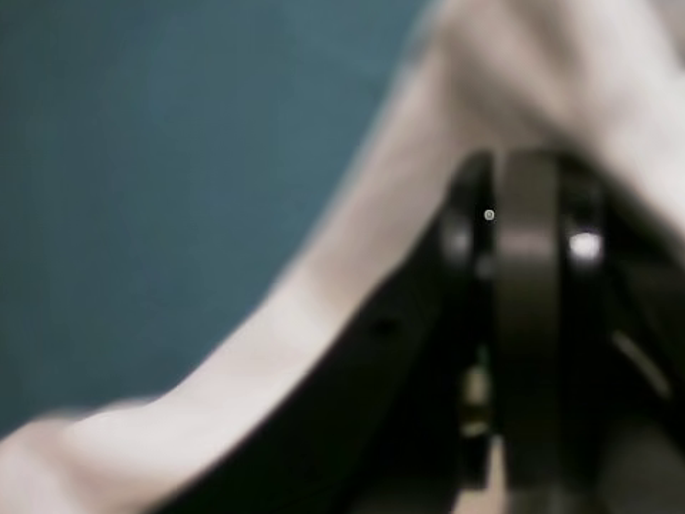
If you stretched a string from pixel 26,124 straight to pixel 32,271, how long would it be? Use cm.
About 8.1cm.
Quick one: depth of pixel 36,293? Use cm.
About 32.5cm.
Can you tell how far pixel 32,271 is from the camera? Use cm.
About 33.3cm.
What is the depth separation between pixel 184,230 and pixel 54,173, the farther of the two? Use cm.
About 7.6cm.
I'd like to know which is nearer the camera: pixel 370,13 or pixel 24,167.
Pixel 370,13.
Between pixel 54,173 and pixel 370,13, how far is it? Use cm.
About 16.4cm.
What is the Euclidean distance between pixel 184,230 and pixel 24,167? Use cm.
About 12.8cm.
